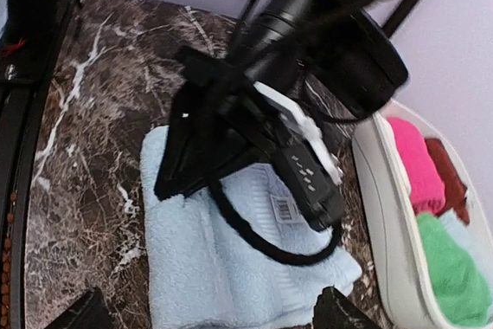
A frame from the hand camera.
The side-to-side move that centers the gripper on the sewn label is 0.073 m to the right.
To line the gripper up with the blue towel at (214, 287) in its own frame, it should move 0.001 m to the right and 0.061 m down.
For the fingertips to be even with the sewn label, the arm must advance 0.167 m.
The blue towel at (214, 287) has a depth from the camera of 0.173 m.
